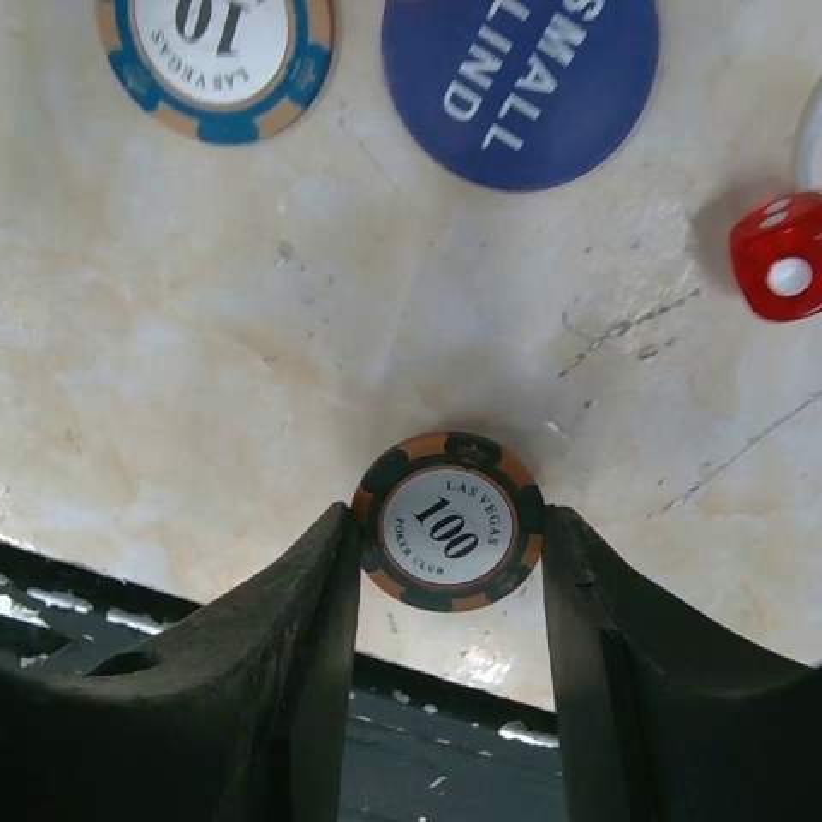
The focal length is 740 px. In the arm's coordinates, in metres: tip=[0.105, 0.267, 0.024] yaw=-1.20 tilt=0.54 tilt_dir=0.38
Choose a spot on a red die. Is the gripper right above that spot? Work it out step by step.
Red die: at (790, 266)
Where the gripper would land: (460, 517)
Error right in the picture ≈ 0.056 m
Error up in the picture ≈ 0.051 m
Picture right, in the arm's axes = (cos(yaw), sin(yaw)) = (cos(-1.20), sin(-1.20)) = (0.362, -0.932)
Picture up, in the arm's axes = (-sin(yaw), cos(yaw)) = (0.932, 0.362)
Move = error right · picture right + error up · picture up = 0.056 · (0.362, -0.932) + 0.051 · (0.932, 0.362) = (0.068, -0.034) m
Target = tip + move = (0.105, 0.267) + (0.068, -0.034) = (0.173, 0.233) m
Length of the move = √(0.068² + (-0.034)²) = 0.076 m
Lined up (within 0.02 m)? 0.076 ≥ 0.02, so no
